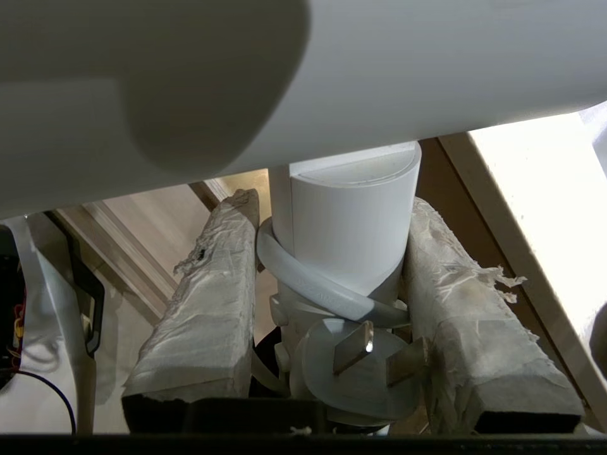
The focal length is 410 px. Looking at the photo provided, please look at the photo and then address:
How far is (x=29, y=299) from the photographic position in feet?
2.404

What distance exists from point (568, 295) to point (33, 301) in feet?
2.739

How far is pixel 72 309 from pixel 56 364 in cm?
10.4

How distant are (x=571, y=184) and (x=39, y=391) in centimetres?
89.7

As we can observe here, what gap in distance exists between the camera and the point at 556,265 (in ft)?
1.320

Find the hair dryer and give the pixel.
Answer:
(355, 233)

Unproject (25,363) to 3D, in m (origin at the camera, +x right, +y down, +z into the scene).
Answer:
(-0.518, 0.253, 0.738)

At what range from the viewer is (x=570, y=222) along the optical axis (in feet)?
1.342

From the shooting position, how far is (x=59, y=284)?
2.492 feet

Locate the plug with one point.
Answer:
(357, 363)

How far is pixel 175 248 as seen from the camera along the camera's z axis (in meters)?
0.801

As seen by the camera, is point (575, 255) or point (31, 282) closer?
point (575, 255)

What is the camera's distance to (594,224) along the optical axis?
424mm

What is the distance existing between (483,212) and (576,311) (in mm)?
145

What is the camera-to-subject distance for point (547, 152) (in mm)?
398

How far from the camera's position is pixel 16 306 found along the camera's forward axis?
0.754 m

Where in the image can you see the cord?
[310,284]

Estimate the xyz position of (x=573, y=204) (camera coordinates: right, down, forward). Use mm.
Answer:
(270, -23, 411)
